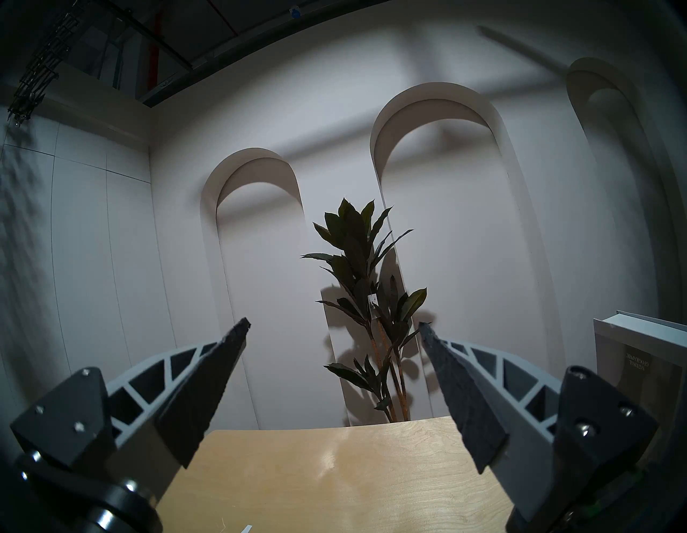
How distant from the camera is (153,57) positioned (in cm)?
259.1

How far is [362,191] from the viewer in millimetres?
1544

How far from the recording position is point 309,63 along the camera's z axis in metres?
1.657

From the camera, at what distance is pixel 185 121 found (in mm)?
1907

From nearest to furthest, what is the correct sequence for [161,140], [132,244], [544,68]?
[544,68] < [132,244] < [161,140]

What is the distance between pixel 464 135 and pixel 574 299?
1.176 metres

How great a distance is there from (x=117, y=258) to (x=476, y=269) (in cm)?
229.6

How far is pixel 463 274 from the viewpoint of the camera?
5.141 feet

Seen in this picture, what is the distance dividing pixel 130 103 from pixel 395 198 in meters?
2.240

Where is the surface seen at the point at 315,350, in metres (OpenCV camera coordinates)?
(-0.148, 0.586, 1.775)

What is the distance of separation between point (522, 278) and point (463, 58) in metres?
1.410

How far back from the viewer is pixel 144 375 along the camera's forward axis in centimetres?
7.4

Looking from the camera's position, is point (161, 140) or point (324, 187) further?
point (161, 140)

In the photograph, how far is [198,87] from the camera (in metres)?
1.894

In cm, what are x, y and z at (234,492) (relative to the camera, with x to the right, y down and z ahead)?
(-21.4, 47.8, 46.6)

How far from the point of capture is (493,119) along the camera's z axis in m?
1.432

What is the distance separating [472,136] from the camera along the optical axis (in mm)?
1556

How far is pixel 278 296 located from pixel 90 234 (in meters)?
1.268

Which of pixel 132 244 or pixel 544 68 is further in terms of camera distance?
pixel 132 244

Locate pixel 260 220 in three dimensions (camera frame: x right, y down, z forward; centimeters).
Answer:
(-56.1, -33.2, 191.5)

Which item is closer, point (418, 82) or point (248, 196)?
point (418, 82)

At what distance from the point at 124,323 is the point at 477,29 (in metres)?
2.971

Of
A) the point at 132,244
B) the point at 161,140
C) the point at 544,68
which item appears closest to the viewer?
the point at 544,68
